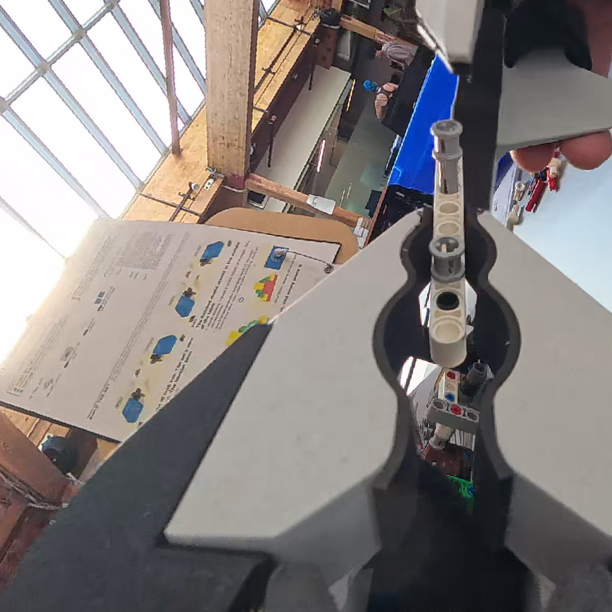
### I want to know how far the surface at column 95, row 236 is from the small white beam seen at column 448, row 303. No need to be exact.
0.87 metres

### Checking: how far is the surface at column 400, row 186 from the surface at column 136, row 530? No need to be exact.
0.59 metres

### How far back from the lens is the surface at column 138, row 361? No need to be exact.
0.75 metres

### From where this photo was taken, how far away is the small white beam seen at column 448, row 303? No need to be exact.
0.12 metres

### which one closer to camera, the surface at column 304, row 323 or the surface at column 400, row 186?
the surface at column 304, row 323

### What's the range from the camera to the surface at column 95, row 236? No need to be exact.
0.92 metres

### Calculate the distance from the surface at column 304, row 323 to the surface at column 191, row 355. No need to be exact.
0.63 metres

